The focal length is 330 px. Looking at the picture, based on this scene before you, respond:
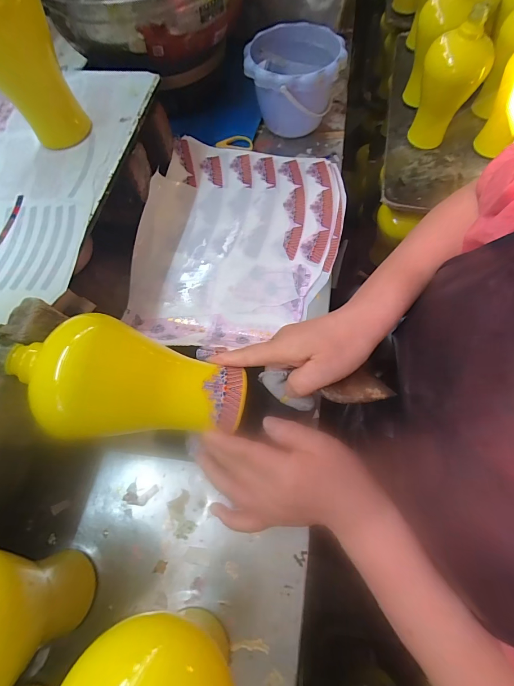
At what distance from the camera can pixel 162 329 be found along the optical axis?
1.451 feet

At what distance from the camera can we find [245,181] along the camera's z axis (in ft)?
1.783

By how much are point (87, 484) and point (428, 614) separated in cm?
35.6

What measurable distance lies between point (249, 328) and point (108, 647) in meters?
0.316

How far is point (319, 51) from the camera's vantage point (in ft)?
1.749

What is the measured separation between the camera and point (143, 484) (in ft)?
1.270

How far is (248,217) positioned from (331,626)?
0.909 m

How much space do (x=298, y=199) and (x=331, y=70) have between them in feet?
0.633

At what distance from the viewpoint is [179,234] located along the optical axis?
508 mm

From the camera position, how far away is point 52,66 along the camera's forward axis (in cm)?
34.4

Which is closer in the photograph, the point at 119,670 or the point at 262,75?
the point at 119,670

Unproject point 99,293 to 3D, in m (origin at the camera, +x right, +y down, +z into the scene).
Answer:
(-0.226, -0.076, 0.478)

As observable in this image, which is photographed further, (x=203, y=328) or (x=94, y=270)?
(x=94, y=270)

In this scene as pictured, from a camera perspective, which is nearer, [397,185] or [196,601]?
[196,601]

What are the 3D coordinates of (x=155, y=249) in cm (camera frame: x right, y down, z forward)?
(-14.9, -14.3, 48.4)

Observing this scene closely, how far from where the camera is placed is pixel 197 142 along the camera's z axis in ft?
1.805

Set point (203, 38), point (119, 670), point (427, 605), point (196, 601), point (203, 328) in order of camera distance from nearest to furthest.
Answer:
point (119, 670)
point (427, 605)
point (196, 601)
point (203, 328)
point (203, 38)

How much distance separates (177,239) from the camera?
50.4 centimetres

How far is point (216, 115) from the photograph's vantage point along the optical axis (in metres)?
0.621

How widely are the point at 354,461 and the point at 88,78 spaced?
23.59 inches

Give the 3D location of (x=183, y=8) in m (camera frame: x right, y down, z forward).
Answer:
(-0.099, -0.457, 0.425)

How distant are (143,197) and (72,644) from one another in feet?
1.685

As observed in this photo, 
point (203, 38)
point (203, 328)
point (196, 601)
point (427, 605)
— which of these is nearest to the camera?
point (427, 605)
